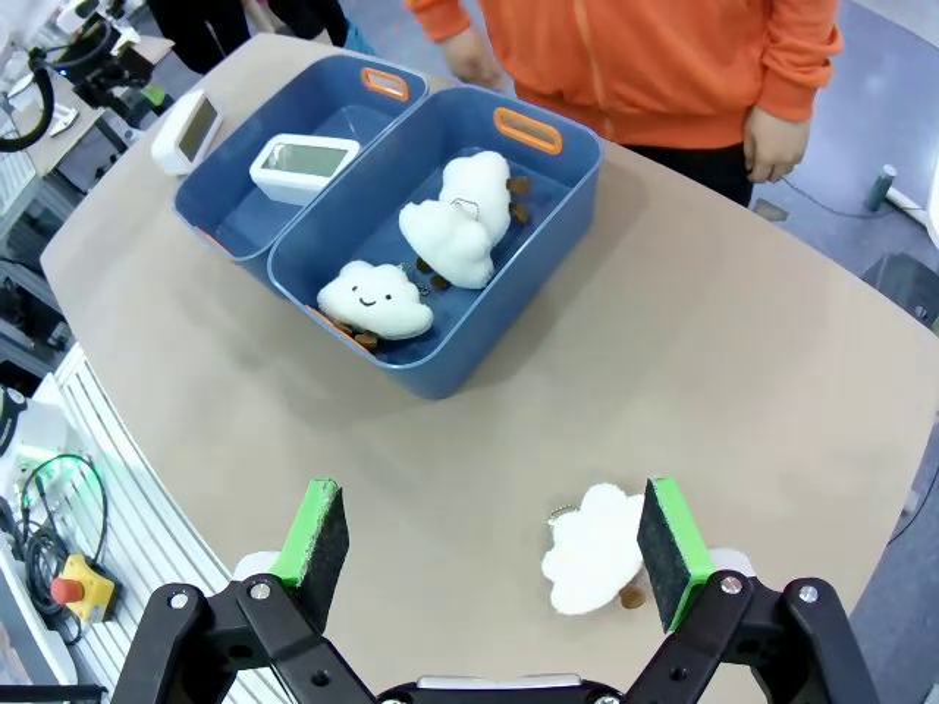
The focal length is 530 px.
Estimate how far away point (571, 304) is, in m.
0.481
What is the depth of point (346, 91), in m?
0.619
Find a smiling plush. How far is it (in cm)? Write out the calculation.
Location: (376, 301)
Edges: (332, 280), (434, 319)
Size in pixels = sqrt((434 - 332)^2 + (319 - 280)^2) = 109 px
Actual size ≈ 10.0 cm
Depth = focal length * actual size / size in pixels = 530 * 10.0 / 109 = 48.6 cm
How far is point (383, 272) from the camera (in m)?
0.474
